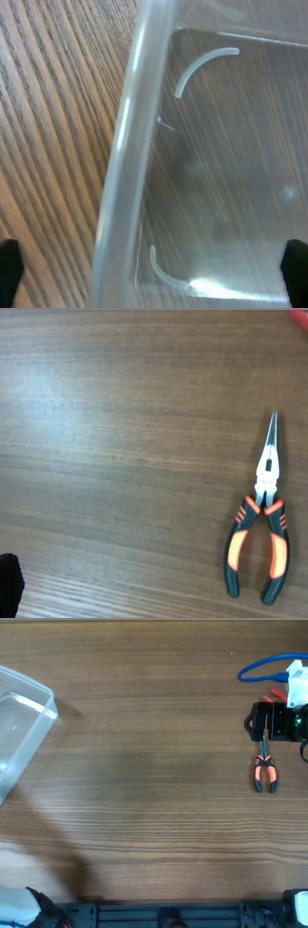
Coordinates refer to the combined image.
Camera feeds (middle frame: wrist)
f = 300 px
1. nearer the camera? pixel (15,569) or the table at (170,605)
A) the table at (170,605)
B) pixel (15,569)
B
2. Which one is closer to the lens, pixel (298,580) or pixel (68,455), in this image?
A) pixel (68,455)
B) pixel (298,580)
B
3. Tell me the distance from the viewpoint to pixel (149,349).
A) 0.190 meters
B) 0.294 meters
B
4. How far is pixel (304,454) from where the picture was taken?
A) 0.466 meters
B) 0.256 meters
C) 0.141 meters
D) 0.077 meters
B
5. 0.61 meters — is pixel (178,597) closer than that to the camera?
A) Yes
B) No
A
6. What's the camera's distance to pixel (205,605)?
A) 0.529 meters
B) 0.284 meters
B
